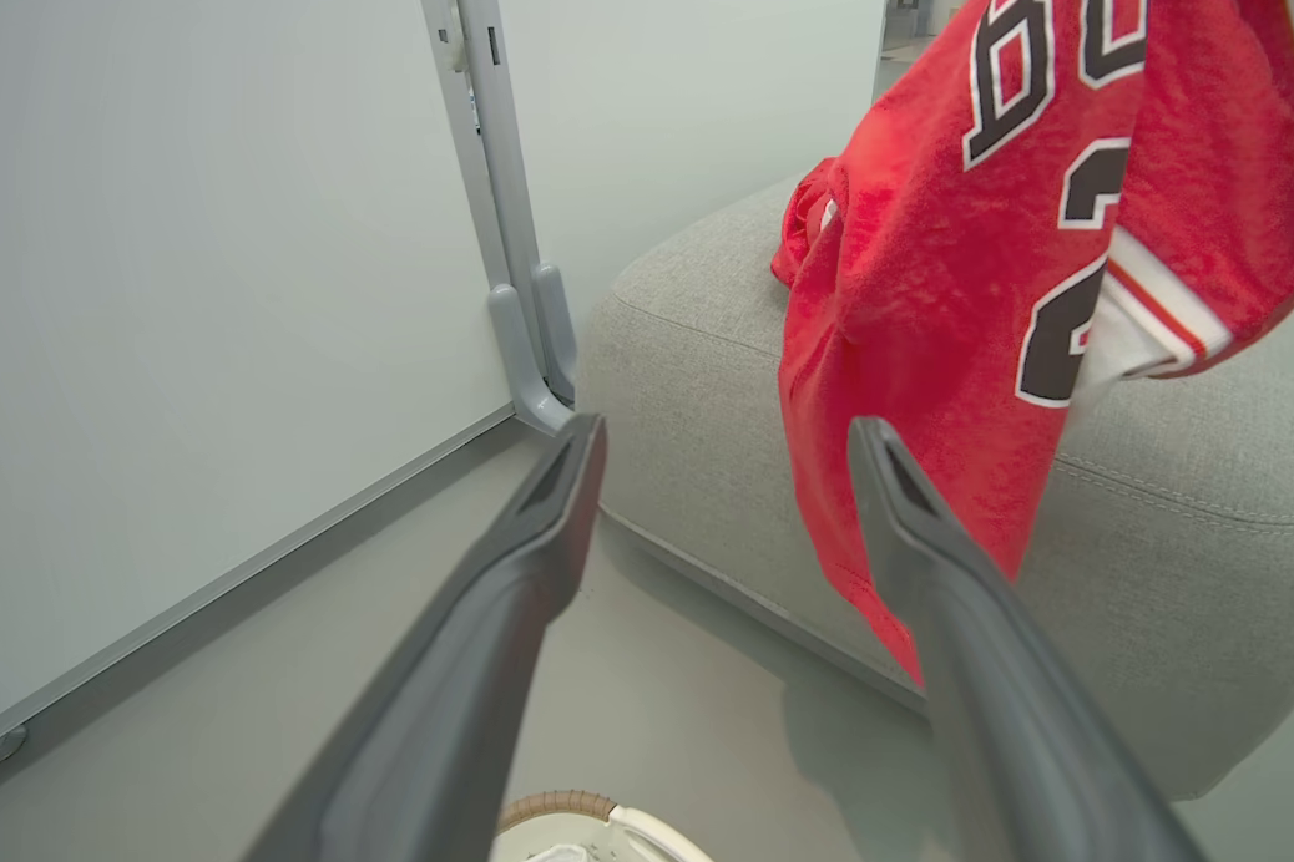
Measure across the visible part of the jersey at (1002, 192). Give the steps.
Physical span ≈ 14.3 cm
Edge pixels: (896, 83), (1182, 377)
Span in pixels = √((1182 − 896)² + (377 − 83)²) = 410 px
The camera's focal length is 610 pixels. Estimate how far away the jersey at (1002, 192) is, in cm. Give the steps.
Distance from the camera = focal length × physical span ÷ span in pixels = 610 × 14.3 ÷ 410 = 21.3 cm
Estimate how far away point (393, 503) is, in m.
0.740
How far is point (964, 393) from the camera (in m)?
0.222
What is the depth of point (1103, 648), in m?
0.336
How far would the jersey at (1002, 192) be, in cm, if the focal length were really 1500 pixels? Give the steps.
Distance from the camera = focal length × physical span ÷ span in pixels = 1500 × 14.3 ÷ 410 = 52.3 cm
